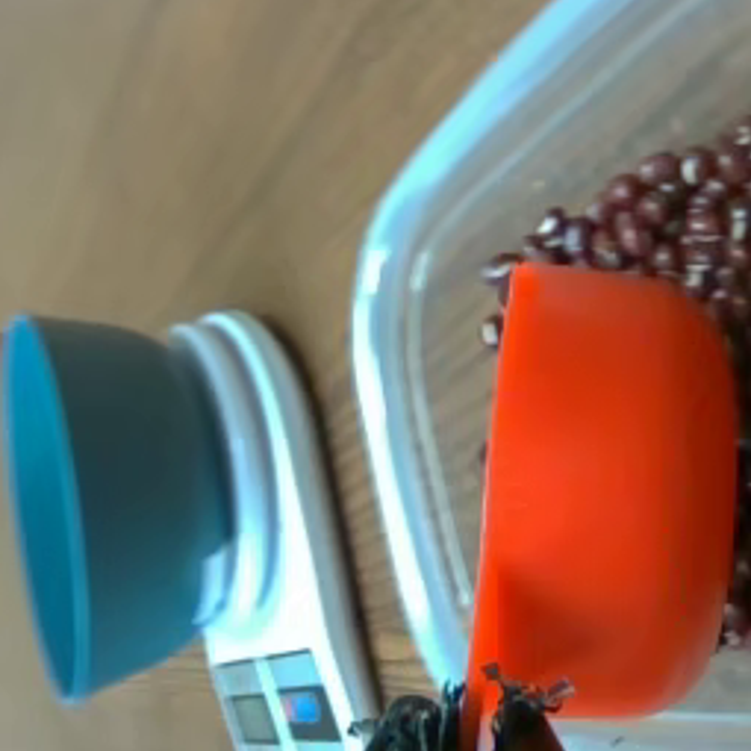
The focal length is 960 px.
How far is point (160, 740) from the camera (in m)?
0.698
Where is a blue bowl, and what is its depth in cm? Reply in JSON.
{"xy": [107, 422], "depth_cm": 35.5}
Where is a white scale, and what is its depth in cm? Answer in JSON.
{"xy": [293, 670], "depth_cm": 40.5}
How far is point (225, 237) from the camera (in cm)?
48.8
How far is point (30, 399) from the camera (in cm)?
46.0
